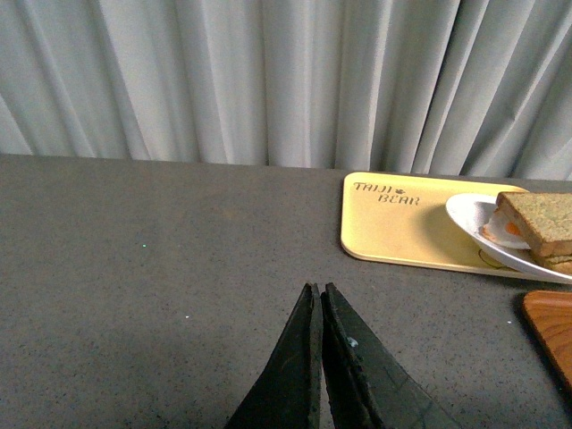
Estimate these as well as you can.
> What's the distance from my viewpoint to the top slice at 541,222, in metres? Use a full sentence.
In camera coordinates, the top slice at 541,222 has a depth of 0.400 m.
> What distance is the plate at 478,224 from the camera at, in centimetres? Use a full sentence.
The plate at 478,224 is at a depth of 49.0 cm.
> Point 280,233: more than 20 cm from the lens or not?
yes
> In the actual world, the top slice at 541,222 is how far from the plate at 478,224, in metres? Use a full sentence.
The 3D distance between the top slice at 541,222 and the plate at 478,224 comes to 0.093 m.
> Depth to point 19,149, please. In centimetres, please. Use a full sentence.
Along the camera's viewing axis, point 19,149 is 70.1 cm out.
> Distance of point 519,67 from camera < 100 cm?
yes
